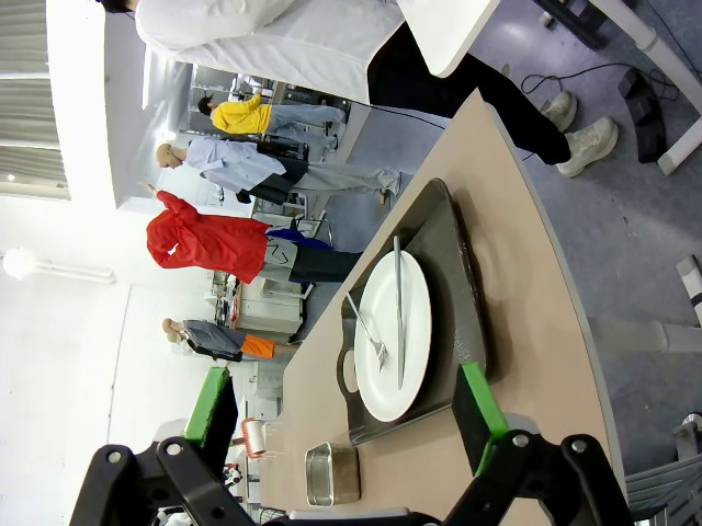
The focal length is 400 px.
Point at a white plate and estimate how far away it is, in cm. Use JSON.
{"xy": [388, 402], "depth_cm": 56.6}
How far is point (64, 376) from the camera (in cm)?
424.1
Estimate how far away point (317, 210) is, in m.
4.445
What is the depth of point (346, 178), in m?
2.585
